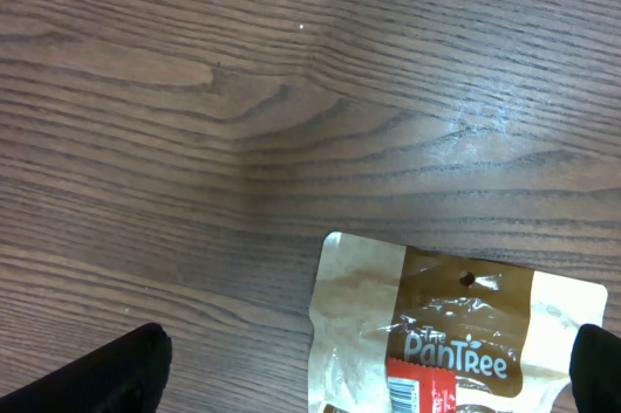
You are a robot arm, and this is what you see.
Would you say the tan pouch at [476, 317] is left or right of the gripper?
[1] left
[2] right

2

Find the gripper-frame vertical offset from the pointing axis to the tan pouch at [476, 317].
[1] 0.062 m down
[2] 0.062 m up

1

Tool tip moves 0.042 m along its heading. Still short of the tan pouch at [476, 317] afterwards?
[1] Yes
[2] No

1

